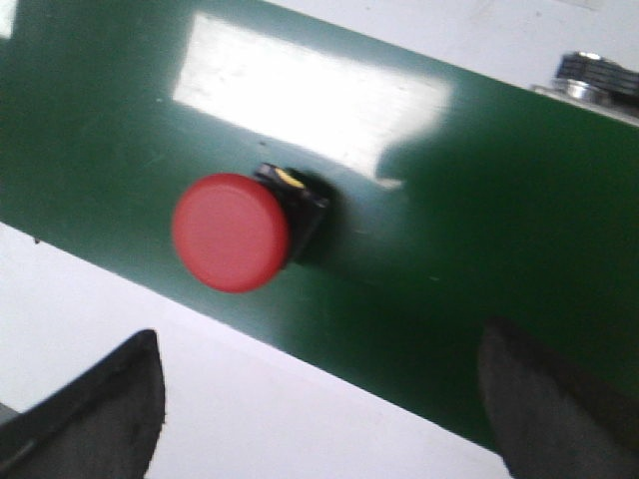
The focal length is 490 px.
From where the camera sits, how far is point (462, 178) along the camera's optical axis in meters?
0.211

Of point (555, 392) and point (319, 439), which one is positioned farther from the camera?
point (319, 439)

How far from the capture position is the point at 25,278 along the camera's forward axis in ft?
1.128

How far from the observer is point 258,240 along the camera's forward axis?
14.4 centimetres

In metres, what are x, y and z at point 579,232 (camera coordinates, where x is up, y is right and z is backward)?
(-0.001, 0.106, -0.203)

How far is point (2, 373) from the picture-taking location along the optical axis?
0.356m

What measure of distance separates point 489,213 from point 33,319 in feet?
1.032

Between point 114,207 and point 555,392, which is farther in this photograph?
point 114,207

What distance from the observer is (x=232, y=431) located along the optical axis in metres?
0.330

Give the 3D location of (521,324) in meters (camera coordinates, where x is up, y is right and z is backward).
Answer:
(-0.042, 0.086, -0.213)

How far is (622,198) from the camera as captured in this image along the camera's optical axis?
19.8 cm

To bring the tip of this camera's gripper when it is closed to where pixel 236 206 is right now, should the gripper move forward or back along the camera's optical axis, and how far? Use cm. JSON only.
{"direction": "forward", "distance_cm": 2.8}

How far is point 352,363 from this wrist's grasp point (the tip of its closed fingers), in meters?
0.120

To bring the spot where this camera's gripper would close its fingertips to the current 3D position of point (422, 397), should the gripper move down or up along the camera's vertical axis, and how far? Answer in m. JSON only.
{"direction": "down", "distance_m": 0.046}

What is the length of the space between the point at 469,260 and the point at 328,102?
0.309ft

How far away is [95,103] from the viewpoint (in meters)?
0.245

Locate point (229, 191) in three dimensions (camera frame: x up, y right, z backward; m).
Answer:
(0.011, -0.028, -0.145)

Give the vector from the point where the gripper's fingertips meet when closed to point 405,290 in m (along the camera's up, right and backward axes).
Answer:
(0.004, 0.037, -0.105)

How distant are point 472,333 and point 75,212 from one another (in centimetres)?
20.5

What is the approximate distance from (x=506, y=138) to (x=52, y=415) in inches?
7.37

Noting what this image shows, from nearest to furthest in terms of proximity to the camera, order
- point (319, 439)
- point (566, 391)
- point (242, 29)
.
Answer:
point (566, 391), point (242, 29), point (319, 439)

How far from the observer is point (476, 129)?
20.7 cm

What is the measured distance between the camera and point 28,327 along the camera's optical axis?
1.141 ft

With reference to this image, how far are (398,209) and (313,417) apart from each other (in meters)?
0.169

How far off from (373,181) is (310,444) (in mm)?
192

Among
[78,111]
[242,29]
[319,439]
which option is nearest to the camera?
[242,29]
